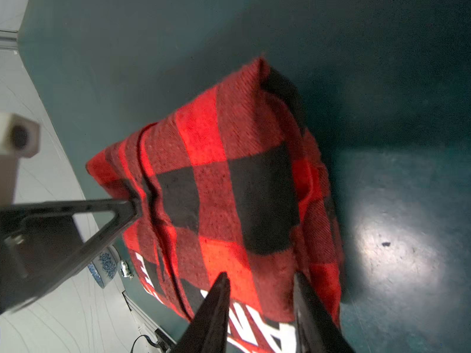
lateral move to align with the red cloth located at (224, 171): left: 1.3 cm
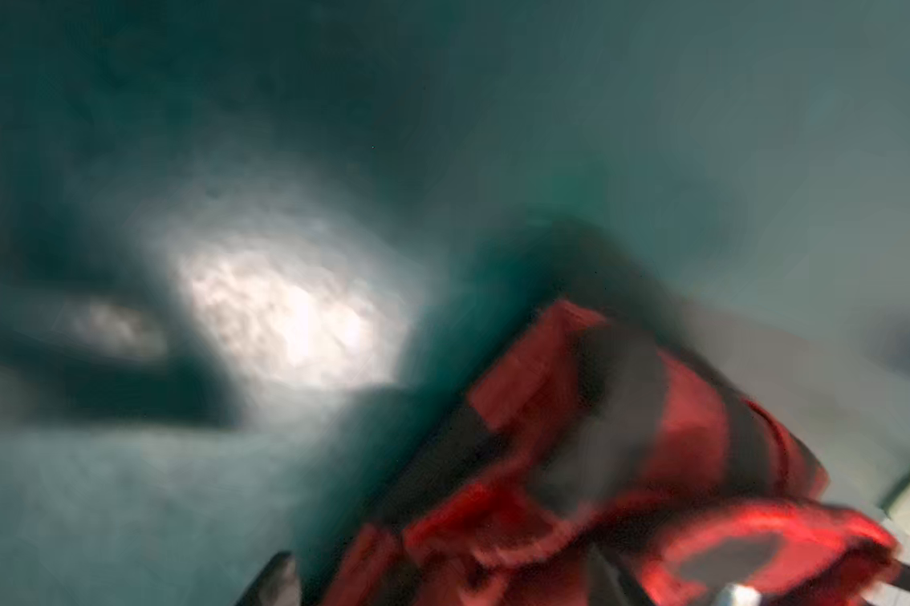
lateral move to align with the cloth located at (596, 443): right: 3.3 cm
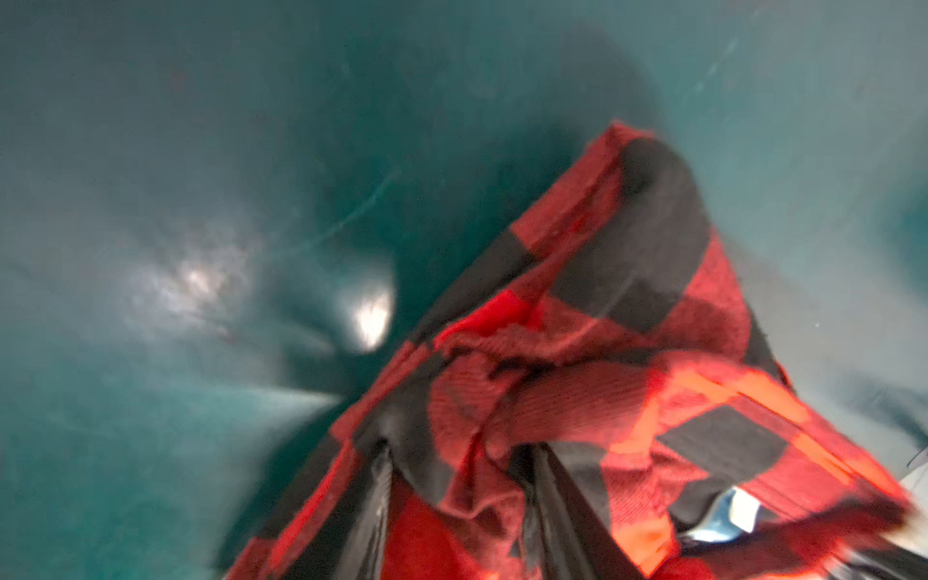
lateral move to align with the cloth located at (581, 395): right: 2.9 cm
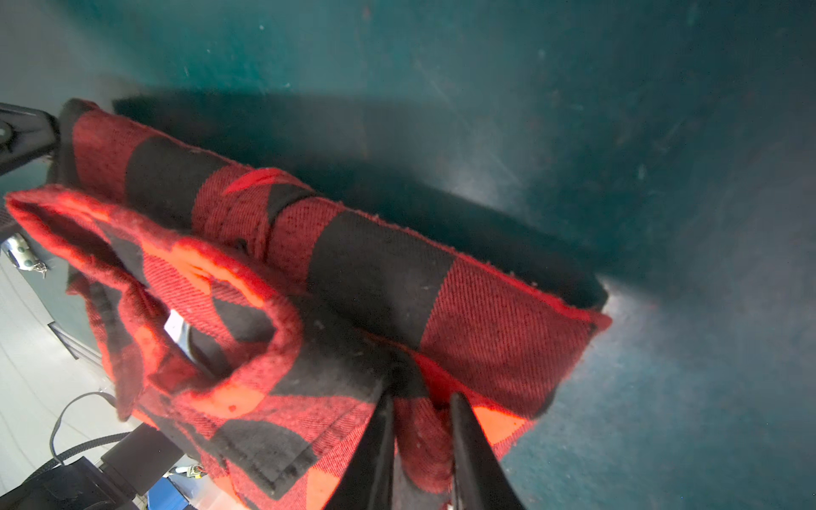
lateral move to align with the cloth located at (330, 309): left: 2.4 cm
